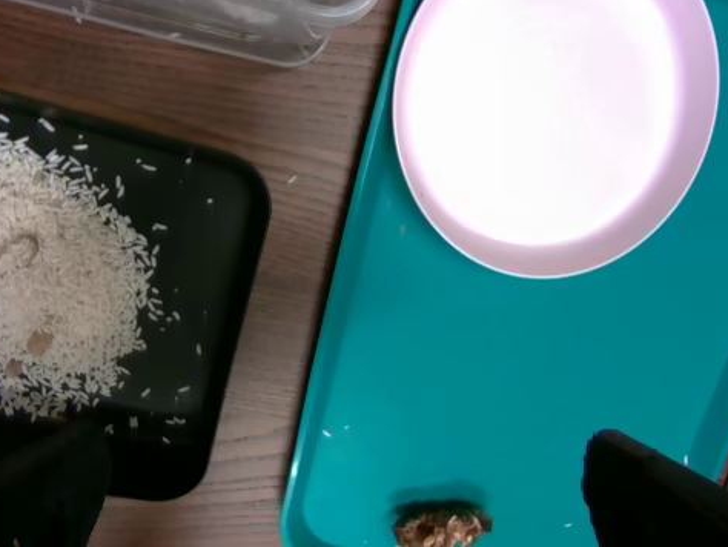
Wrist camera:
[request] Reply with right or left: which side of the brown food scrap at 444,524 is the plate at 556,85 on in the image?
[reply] right
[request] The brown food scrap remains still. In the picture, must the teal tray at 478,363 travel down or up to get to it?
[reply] down
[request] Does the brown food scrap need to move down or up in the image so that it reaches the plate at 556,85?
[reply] up
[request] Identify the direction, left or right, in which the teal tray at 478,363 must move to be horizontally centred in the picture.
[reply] left
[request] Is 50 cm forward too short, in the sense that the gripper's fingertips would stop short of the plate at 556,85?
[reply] no
